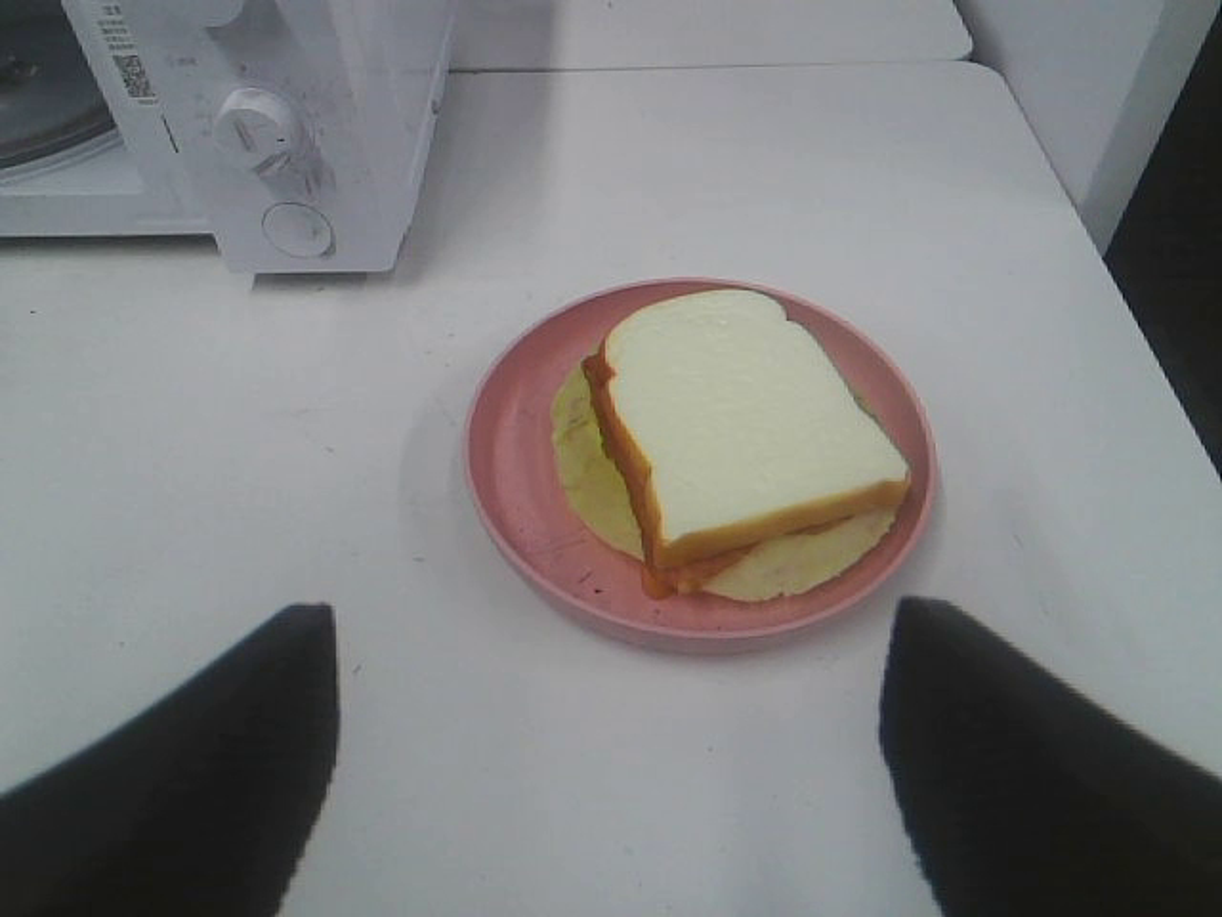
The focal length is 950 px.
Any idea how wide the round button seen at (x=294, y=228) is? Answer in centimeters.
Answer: Approx. 3.5 centimeters.
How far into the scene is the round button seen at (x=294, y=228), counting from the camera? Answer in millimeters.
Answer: Approx. 505 millimeters.
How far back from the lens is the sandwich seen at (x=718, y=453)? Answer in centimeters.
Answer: Approx. 39.4 centimeters.
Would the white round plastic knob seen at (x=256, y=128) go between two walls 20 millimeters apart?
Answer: No.
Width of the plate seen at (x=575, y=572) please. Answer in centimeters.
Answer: Approx. 20.4 centimeters.
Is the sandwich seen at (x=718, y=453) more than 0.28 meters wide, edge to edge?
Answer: No.
